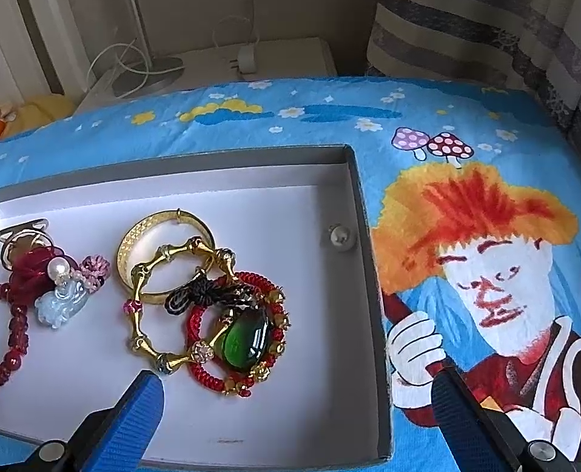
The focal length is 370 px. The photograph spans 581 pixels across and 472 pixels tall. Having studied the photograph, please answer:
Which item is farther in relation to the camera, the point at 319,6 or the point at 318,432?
the point at 319,6

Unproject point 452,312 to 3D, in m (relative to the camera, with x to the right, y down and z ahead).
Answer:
(0.085, 0.038, 0.180)

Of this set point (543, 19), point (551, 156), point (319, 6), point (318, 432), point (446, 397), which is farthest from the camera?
point (319, 6)

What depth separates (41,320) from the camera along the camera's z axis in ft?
0.57

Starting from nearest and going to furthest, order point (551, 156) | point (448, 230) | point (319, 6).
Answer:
point (448, 230) → point (551, 156) → point (319, 6)

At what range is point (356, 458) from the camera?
0.452ft

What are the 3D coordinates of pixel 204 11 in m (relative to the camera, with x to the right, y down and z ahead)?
(-0.181, -0.478, 0.672)

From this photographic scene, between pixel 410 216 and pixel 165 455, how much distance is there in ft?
0.62

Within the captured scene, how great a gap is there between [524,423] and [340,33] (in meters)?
0.79

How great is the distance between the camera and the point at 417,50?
0.44 m

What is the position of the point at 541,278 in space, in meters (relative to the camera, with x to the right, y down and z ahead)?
(0.152, 0.022, 0.189)

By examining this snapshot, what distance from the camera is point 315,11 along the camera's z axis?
0.69 metres

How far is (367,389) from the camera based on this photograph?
0.15 metres

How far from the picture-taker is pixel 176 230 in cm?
22.1

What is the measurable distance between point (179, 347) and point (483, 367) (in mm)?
153

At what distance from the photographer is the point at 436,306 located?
0.18 meters

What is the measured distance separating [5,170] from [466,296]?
1.303ft

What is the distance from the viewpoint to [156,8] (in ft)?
2.15

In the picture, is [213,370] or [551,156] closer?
[213,370]

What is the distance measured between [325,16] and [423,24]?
0.35 m

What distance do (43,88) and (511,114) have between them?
945 mm

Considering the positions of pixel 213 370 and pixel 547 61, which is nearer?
pixel 213 370

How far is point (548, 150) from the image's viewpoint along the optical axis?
26.4 centimetres
